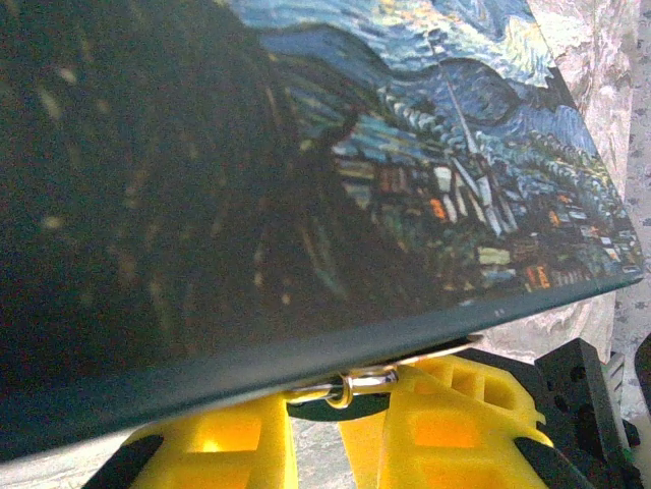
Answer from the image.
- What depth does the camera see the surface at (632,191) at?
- 21.0 inches
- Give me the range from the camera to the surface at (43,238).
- 1.5 inches
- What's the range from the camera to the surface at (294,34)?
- 2.5 inches
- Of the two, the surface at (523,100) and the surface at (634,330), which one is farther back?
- The surface at (634,330)
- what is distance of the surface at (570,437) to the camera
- 5.2 inches
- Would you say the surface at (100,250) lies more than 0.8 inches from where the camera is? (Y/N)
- Y
